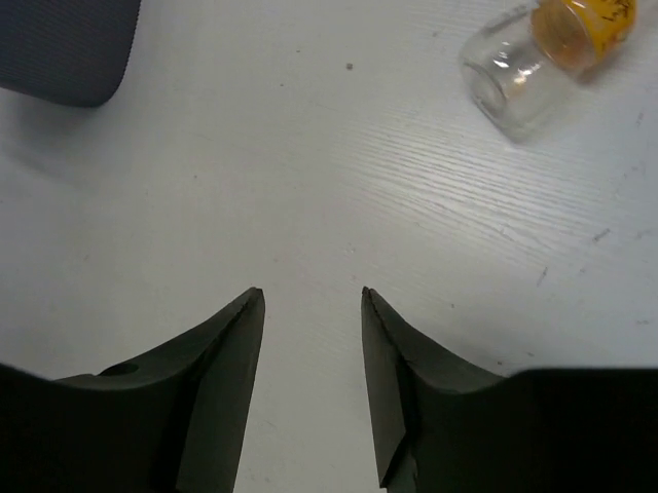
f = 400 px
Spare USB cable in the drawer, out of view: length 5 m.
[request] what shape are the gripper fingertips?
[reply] They taper to narrow tips.
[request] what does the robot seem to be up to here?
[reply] It looks like a tabletop pick-up task, though the photo doesn't show which object is the target.
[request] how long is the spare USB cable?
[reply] The spare USB cable is 5 m long.
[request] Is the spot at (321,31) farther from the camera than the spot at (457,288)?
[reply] Yes
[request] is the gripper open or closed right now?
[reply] It's open, with a gap between the two fingers.
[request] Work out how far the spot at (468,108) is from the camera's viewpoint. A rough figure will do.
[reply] 304 millimeters
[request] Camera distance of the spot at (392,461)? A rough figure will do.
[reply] 90 millimeters
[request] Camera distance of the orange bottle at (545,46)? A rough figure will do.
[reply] 276 millimeters
